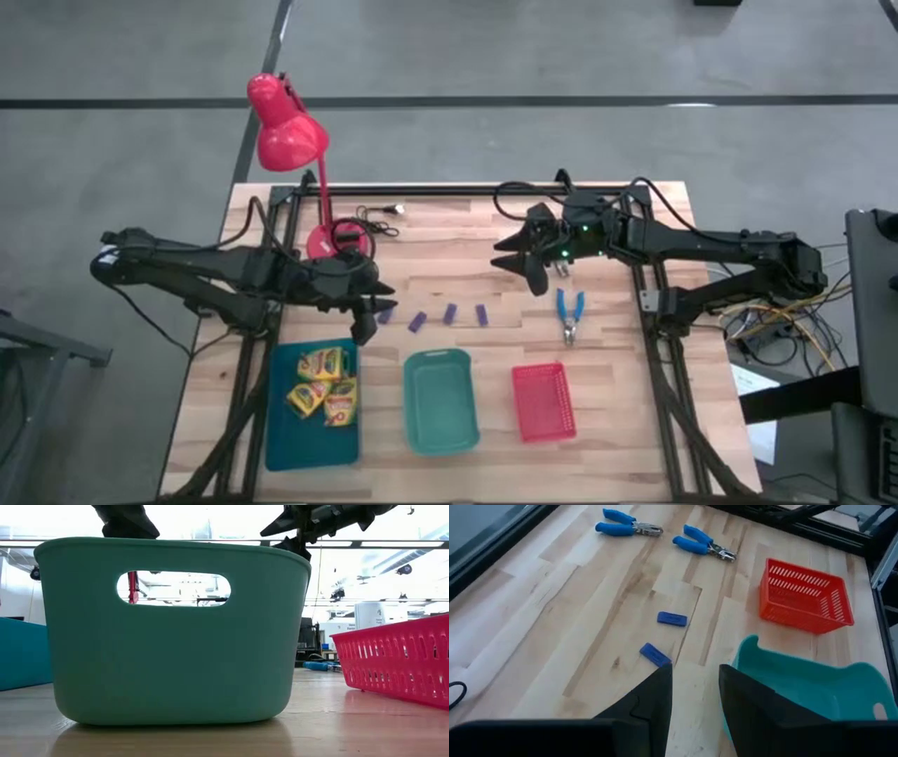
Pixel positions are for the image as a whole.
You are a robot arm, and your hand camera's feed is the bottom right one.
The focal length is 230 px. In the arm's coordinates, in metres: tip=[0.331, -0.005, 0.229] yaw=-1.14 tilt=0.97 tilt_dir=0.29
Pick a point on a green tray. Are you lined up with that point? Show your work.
Green tray: pixel (785, 673)
Going straight down, the gripper lands at: (651, 745)
Offset right in the image ≈ 0.201 m
Offset up in the image ≈ 0.102 m
Image right, in the arm's axes = (cos(yaw), sin(yaw)) = (cos(-1.14), sin(-1.14)) = (0.418, -0.909)
Image up, in the arm's axes = (-sin(yaw), cos(yaw)) = (0.909, 0.418)
Move = offset right × image right + offset up × image up = 0.201 × (0.418, -0.909) + 0.102 × (0.909, 0.418) = (0.177, -0.140) m
New position = tip + move = (0.331, -0.005) + (0.177, -0.140) = (0.508, -0.145) m
Length of the move = √(0.177² + (-0.140)²) = 0.226 m
Lined up (within 0.02 m)? 0.226 ≥ 0.02, so no
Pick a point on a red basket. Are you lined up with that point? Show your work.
Red basket: pixel (807, 596)
Going straight down, the gripper lands at: (651, 745)
Offset right in the image ≈ 0.297 m
Offset up in the image ≈ 0.276 m
Image right, in the arm's axes = (cos(yaw), sin(yaw)) = (cos(-1.14), sin(-1.14)) = (0.418, -0.909)
Image up, in the arm's axes = (-sin(yaw), cos(yaw)) = (0.909, 0.418)
Move = offset right × image right + offset up × image up = 0.297 × (0.418, -0.909) + 0.276 × (0.909, 0.418) = (0.375, -0.155) m
New position = tip + move = (0.331, -0.005) + (0.375, -0.155) = (0.706, -0.160) m
Length of the move = √(0.375² + (-0.155)²) = 0.406 m
Lined up (within 0.02 m)? 0.406 ≥ 0.02, so no
